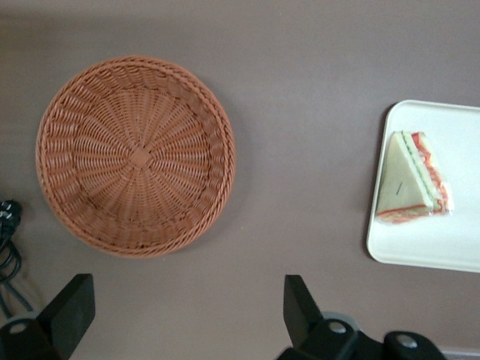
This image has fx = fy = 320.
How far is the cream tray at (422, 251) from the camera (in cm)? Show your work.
Physical size ≈ 27.0 cm
Opposite edges: (421, 266), (438, 102)
Size in the image = √((438 − 421)² + (266 − 102)²) = 165 px
Depth = focal length × physical size / size in the image = 320 × 27.0 / 165 = 52.4 cm
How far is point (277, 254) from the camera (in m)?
0.540
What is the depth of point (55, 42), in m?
0.508
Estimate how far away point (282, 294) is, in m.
0.547
